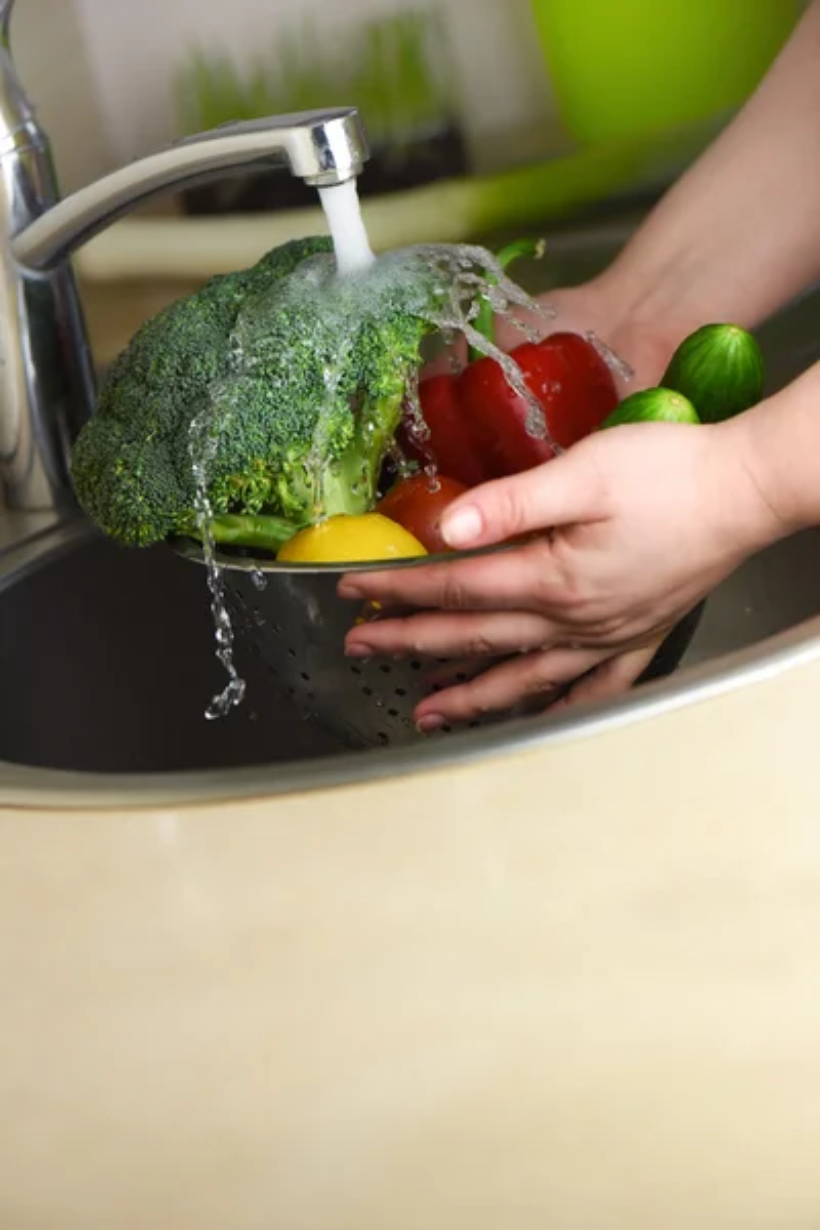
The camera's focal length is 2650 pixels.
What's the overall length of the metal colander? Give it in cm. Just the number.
22.7
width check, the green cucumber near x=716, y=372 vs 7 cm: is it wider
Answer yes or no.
no
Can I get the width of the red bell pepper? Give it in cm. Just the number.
7.6
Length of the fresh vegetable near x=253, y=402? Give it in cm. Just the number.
18.7
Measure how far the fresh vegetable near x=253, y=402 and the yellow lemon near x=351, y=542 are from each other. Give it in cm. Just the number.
7.6
